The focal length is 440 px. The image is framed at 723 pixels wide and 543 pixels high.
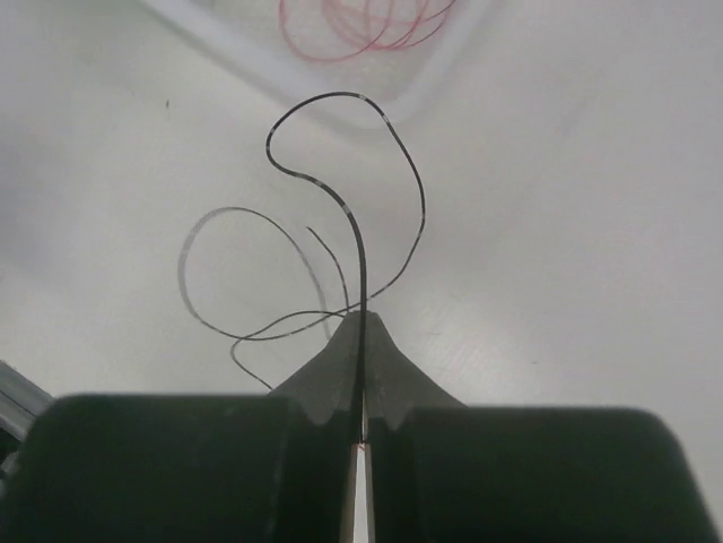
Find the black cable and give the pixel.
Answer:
[364, 255]

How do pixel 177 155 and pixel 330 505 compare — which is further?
pixel 177 155

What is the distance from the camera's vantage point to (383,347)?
0.112 m

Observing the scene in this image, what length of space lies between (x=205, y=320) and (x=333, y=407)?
0.329 m

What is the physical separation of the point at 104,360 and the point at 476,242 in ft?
1.100

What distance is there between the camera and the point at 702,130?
367 millimetres

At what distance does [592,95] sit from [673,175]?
0.315 feet

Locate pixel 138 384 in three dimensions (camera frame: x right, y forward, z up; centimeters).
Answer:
(-19.4, 37.7, -9.6)

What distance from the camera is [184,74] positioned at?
15.09 inches

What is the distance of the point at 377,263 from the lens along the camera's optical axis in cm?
37.2

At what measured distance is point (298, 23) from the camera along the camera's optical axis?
0.374 metres

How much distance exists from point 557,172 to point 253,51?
0.280m

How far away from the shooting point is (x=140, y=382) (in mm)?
377

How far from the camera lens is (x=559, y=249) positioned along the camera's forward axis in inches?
14.49

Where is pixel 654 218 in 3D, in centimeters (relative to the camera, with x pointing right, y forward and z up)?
(24.5, 36.7, 4.5)

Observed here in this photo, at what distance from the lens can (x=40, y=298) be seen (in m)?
0.380
